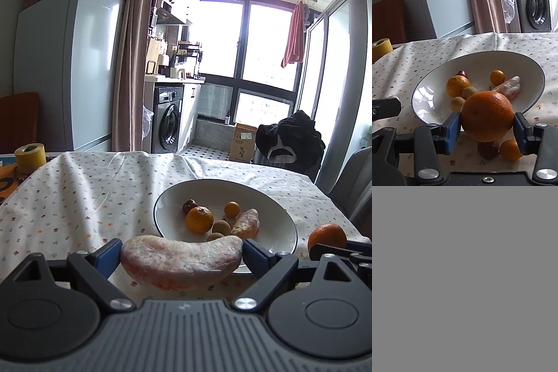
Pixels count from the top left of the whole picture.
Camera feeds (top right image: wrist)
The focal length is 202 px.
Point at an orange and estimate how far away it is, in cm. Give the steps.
Pixel: (487, 116)
Endpoints: (460, 116), (513, 116)
Size in the image = 513 − 460 = 53 px
Real size ≈ 3.6 cm
Depth = focal length × real size ÷ size in the image = 202 × 3.6 ÷ 53 = 13.7 cm
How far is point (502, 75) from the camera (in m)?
0.335
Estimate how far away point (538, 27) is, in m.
1.956
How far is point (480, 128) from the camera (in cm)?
12.9
